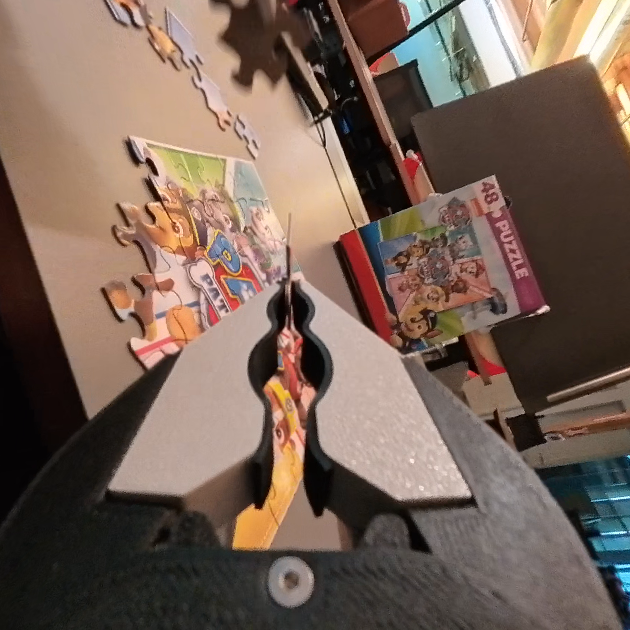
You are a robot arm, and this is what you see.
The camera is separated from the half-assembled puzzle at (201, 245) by 24 cm.
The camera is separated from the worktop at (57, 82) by 18 cm.
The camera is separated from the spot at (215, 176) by 29 cm.
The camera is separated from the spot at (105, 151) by 19 cm.
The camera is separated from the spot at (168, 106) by 26 cm.
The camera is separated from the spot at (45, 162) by 16 cm.
